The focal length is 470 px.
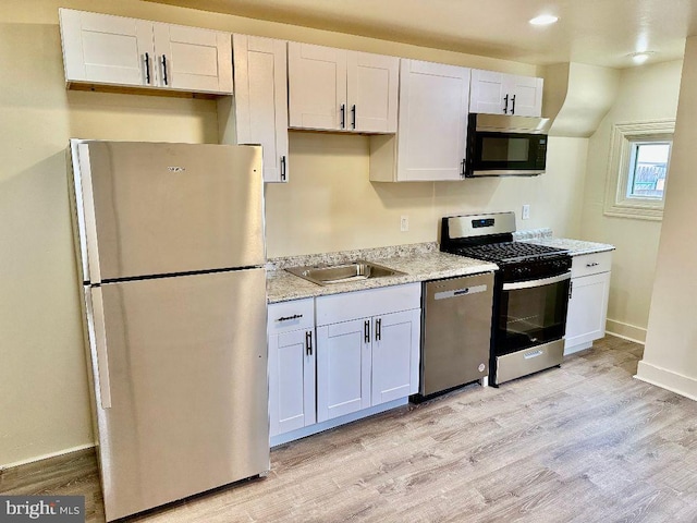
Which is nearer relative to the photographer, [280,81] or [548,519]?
[548,519]

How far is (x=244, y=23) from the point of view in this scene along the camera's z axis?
8.86 feet

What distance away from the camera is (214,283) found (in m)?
2.11

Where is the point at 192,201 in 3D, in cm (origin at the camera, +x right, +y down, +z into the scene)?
(-67, -26, 201)

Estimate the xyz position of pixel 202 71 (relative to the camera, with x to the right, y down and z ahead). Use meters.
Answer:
(-0.73, -0.95, 2.34)

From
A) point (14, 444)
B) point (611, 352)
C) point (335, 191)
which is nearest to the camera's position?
point (14, 444)

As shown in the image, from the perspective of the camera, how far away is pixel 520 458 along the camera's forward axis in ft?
8.57

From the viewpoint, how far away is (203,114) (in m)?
2.68

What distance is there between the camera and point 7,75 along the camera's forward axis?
7.28 ft

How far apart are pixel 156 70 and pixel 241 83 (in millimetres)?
413

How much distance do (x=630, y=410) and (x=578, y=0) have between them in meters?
2.54

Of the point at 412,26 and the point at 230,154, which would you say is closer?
the point at 230,154

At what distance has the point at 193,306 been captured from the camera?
208cm

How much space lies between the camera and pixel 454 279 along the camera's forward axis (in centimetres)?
307

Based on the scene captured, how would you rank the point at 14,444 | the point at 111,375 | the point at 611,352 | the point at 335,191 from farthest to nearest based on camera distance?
the point at 611,352
the point at 335,191
the point at 14,444
the point at 111,375

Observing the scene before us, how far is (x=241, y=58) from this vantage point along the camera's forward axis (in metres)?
2.43

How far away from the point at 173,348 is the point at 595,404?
2.77 metres

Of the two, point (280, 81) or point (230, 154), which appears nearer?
point (230, 154)

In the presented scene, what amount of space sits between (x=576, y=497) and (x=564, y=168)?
10.2 ft

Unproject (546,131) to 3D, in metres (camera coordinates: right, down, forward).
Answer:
(1.58, -1.04, 3.74)

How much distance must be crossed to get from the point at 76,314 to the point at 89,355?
46cm

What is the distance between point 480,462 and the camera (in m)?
2.57

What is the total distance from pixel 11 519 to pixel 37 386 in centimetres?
66
